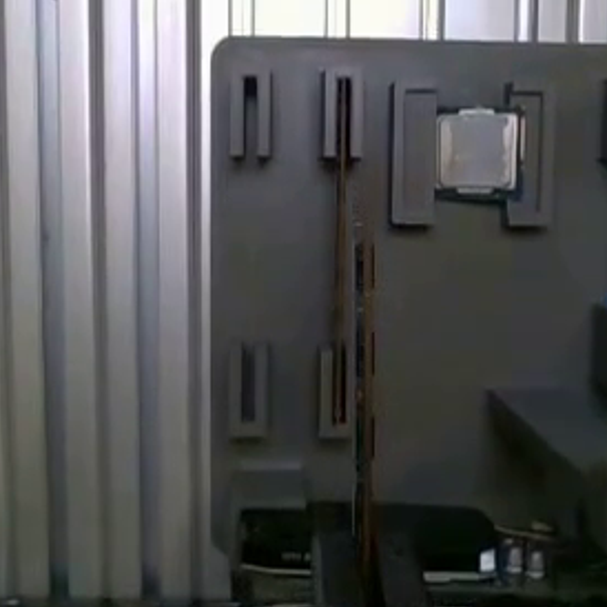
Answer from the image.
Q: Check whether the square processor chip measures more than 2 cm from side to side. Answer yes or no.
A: yes
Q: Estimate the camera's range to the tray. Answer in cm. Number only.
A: 36.4
